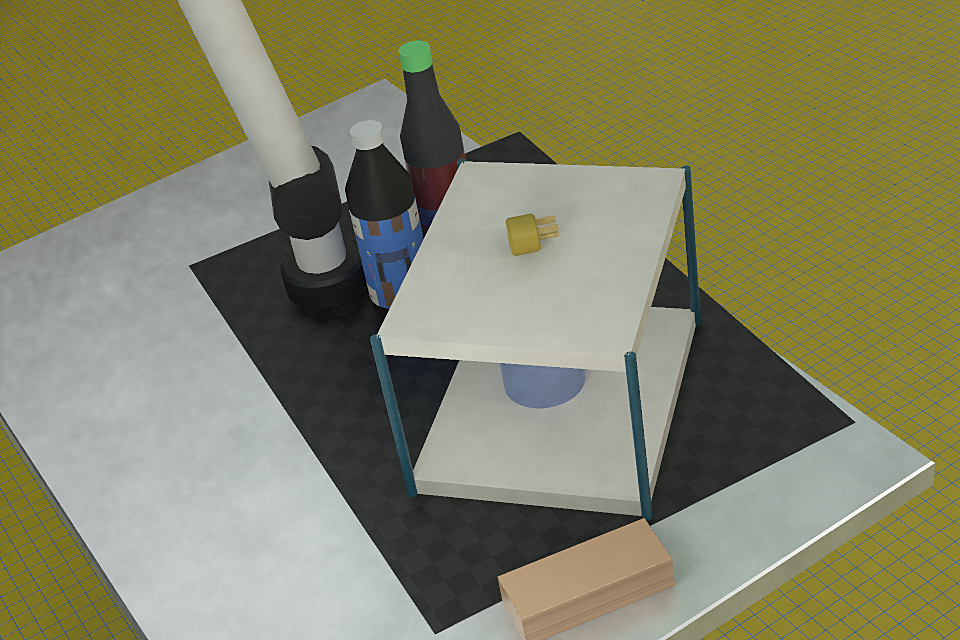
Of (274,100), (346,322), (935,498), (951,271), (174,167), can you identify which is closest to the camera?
(274,100)

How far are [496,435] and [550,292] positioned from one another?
171mm

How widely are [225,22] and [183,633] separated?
0.526 metres

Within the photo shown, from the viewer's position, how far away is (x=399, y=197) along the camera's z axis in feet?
4.656

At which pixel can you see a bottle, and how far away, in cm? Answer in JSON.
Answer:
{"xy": [427, 133], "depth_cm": 147.4}

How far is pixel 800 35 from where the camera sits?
3178 mm

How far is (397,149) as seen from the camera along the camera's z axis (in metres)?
1.749

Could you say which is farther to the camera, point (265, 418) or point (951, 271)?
point (951, 271)

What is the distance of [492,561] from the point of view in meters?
1.238

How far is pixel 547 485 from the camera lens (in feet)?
4.175

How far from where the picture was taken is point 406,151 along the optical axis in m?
1.496

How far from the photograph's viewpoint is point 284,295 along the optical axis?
1560mm

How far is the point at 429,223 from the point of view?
153.9 centimetres

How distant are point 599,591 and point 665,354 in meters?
0.289

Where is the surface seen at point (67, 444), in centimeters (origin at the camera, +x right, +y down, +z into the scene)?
(-38.5, 11.6, 142.8)

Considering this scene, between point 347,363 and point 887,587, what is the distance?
931mm

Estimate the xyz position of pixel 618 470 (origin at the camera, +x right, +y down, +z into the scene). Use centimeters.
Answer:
(11.5, 12.5, 127.4)

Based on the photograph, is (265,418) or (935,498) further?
(935,498)
